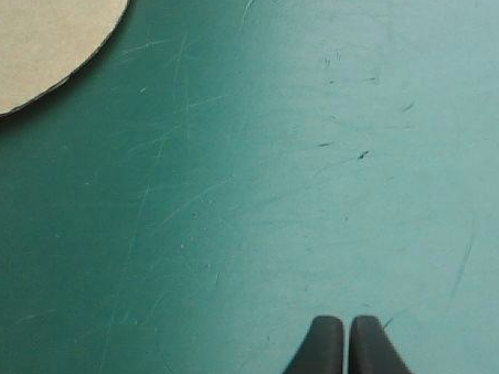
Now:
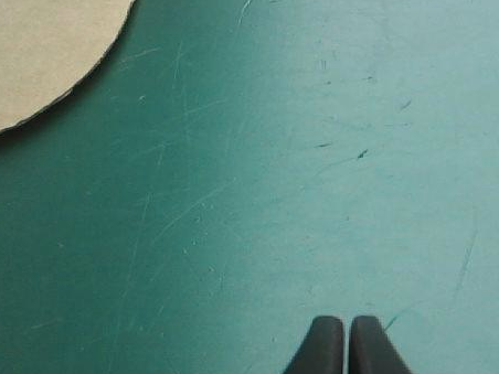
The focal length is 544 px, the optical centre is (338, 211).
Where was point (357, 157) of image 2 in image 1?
[357, 157]
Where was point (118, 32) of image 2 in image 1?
[117, 22]
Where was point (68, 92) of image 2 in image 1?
[64, 80]
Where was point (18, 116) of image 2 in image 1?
[12, 102]
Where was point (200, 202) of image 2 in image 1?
[198, 197]
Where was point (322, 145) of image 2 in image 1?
[323, 144]
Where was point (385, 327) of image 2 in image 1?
[383, 327]
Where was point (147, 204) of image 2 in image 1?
[144, 197]
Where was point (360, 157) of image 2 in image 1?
[361, 157]
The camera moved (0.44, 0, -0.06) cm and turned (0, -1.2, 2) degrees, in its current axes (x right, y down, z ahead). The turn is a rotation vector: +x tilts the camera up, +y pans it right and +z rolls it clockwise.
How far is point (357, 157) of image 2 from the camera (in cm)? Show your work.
Same point in image 1: (357, 157)
Lens distortion: small
Corrected for the turn = (357, 157) rotated by (0, 1.2, -2) degrees = (367, 156)
Disparity in x = 367 − 357 = 10 px
Pixels from centre = 367 − 338 = 29 px
Depth = (focal length × move right − pixels from centre × move ahead) / disparity = (544 × 0.44 − 29 × (-0.06)) / 10 = (239.36 − (-1.74)) / 10 = 241.1 / 10 = 24.1 cm
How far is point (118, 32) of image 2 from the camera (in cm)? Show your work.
Same point in image 1: (117, 22)
Lens distortion: small
Corrected for the turn = (117, 22) rotated by (0, 1.2, -2) degrees = (124, 31)
Disparity in x = 124 − 118 = 6 px, too small to triangulate
Depth ≈ 26.8 cm
